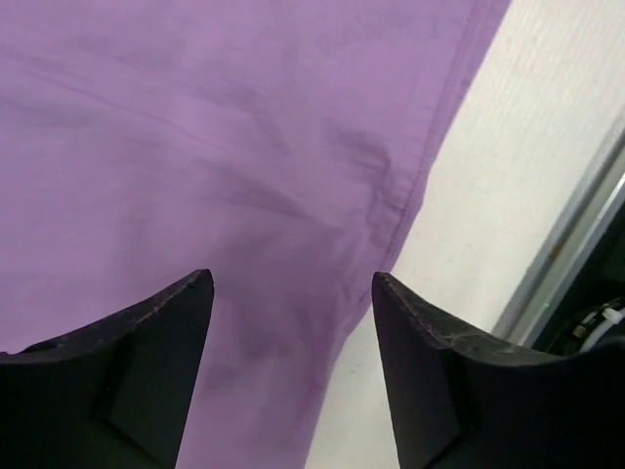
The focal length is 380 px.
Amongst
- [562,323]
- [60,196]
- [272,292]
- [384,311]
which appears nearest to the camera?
[384,311]

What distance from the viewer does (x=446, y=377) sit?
0.072 metres

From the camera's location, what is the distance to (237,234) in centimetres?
18.0

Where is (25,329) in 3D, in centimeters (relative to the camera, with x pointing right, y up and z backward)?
(-13.1, -4.3, -17.8)

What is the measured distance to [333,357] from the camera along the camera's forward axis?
0.723 feet

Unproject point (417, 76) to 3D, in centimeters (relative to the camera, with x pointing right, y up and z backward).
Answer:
(4.9, 7.1, -16.7)

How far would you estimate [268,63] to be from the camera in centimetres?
15.3

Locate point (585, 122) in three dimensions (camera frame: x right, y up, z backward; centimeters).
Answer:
(14.0, 5.8, -18.9)

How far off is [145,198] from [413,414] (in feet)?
0.440

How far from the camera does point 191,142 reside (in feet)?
0.525

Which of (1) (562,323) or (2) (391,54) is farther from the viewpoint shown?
(1) (562,323)

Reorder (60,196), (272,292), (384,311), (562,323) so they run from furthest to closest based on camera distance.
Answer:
(562,323) → (272,292) → (60,196) → (384,311)

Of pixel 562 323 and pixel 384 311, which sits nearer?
pixel 384 311

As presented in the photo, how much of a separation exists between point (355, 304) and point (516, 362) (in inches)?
5.73

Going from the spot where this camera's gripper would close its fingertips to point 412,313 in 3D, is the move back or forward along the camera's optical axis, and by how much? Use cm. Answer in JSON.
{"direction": "back", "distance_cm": 4.9}

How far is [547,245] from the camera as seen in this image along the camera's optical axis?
0.713 ft

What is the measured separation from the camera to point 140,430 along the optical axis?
8.9 centimetres

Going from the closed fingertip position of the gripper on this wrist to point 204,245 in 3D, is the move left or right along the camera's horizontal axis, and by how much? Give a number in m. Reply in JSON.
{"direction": "left", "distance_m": 0.041}

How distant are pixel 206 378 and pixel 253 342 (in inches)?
1.33

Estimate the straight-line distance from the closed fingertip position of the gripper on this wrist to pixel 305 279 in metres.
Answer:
0.048

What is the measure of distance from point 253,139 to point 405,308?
0.099 m

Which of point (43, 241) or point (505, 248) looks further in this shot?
point (505, 248)

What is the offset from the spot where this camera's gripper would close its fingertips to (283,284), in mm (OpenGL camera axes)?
(-6, -7, -46)

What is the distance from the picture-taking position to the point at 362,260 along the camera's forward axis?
0.199 meters

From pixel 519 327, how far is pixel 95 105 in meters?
0.259

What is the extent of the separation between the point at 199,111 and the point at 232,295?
8.8cm

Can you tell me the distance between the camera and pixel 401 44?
160 millimetres
